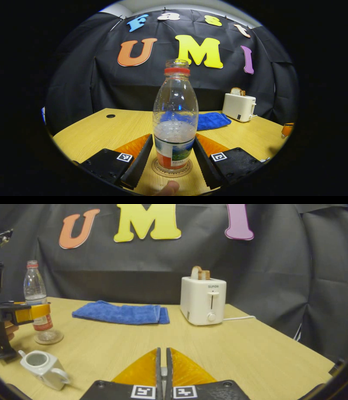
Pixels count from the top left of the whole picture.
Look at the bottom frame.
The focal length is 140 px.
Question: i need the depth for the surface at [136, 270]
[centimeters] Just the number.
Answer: 70.0

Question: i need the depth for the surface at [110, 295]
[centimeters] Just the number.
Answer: 77.0

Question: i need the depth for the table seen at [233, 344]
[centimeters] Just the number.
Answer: 32.9

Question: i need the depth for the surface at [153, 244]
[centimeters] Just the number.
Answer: 66.1

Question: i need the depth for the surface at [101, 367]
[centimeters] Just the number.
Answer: 22.5

